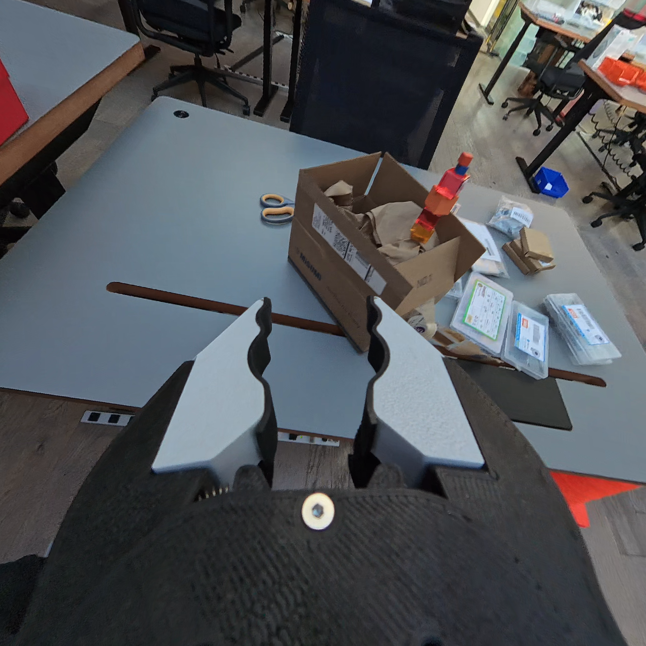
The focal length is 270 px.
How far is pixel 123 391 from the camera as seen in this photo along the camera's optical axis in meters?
0.352

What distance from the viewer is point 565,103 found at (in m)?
3.487

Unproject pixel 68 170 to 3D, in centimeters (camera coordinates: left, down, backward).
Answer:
(141.1, -84.4, -150.3)

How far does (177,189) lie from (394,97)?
660mm

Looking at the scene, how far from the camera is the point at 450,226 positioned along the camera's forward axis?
39.8 cm

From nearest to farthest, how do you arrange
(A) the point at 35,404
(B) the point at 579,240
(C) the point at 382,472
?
(C) the point at 382,472 → (B) the point at 579,240 → (A) the point at 35,404

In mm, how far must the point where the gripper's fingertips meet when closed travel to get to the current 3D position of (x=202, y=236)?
441

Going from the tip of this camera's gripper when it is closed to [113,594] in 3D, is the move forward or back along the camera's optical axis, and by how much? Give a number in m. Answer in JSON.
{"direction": "back", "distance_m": 0.112}

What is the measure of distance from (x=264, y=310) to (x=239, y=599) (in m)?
0.096

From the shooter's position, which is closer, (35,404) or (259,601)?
(259,601)

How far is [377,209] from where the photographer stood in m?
0.430

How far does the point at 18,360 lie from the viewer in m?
0.344

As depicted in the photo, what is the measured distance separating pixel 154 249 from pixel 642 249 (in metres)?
3.716

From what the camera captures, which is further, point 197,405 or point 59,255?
point 59,255

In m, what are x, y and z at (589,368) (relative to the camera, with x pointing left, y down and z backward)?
(-0.532, 0.091, -0.540)

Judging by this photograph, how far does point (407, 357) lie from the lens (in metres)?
0.093

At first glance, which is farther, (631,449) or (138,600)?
(631,449)

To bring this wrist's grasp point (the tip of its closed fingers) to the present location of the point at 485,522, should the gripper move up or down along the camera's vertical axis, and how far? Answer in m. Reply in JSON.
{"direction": "down", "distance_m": 0.051}

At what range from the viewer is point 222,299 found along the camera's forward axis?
17.65 inches

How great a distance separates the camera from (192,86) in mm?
2174

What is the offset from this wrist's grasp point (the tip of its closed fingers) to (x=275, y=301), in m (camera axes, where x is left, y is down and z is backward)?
(0.080, -0.023, -0.315)

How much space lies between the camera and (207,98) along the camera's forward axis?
84.32 inches

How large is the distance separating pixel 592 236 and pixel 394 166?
296.9 cm

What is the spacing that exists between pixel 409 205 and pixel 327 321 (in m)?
0.226

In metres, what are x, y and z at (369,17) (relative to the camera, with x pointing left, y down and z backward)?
(-0.115, -0.752, -0.666)

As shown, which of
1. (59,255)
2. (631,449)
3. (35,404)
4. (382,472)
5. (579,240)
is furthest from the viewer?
(35,404)

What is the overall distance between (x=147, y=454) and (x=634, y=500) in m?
2.018
